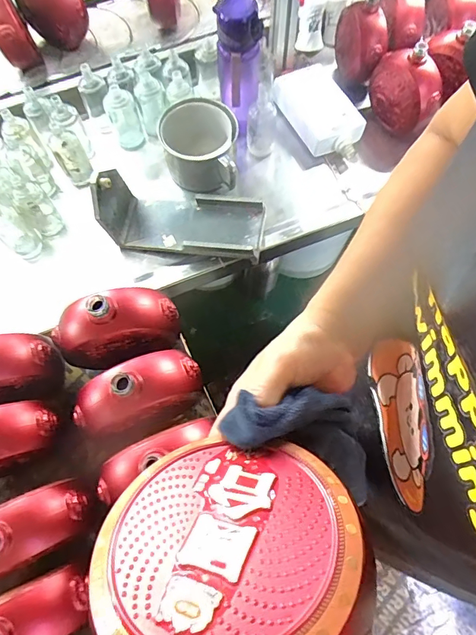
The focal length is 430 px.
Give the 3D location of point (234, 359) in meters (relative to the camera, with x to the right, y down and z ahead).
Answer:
(-0.012, 0.135, 1.384)

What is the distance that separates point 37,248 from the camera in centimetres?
77.4

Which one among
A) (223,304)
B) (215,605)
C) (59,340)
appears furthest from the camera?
(223,304)

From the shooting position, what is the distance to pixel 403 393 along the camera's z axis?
319 millimetres

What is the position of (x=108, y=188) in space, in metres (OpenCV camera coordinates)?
(-0.206, -0.205, 0.683)

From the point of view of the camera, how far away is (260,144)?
0.808 meters

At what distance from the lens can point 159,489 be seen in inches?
9.30

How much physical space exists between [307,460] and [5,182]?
717mm

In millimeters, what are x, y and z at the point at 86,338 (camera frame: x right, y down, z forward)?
(-162, 23, 460)

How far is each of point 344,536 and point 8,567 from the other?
346 mm

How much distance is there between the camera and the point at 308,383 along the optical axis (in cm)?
28.2

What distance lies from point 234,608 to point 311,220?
66.9 centimetres

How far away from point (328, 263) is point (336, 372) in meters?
1.194

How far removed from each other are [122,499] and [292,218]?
0.625 m

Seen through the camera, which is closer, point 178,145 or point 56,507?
point 56,507

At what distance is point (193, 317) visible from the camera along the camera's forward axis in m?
1.264

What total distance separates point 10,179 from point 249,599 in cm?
74.4

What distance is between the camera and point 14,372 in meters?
0.471

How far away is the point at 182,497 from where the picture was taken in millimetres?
230

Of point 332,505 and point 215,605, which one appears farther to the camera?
point 332,505

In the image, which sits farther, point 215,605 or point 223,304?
point 223,304

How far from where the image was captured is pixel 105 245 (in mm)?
759

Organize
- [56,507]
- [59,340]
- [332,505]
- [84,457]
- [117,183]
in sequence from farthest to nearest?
1. [117,183]
2. [84,457]
3. [59,340]
4. [56,507]
5. [332,505]
